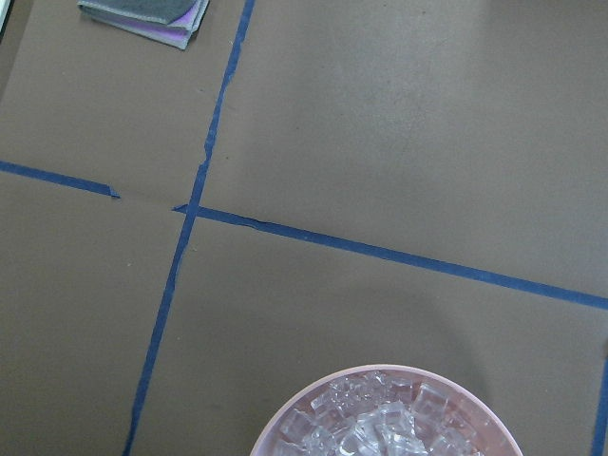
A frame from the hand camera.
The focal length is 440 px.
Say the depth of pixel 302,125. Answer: 43.2 centimeters or so.
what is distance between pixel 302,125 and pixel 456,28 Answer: About 18.2 centimeters.
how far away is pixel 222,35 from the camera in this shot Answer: 44.9 centimeters.
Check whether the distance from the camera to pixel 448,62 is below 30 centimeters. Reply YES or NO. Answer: NO
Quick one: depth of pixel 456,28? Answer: Roughly 43.7 centimeters.
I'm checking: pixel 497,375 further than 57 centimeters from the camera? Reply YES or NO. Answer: NO
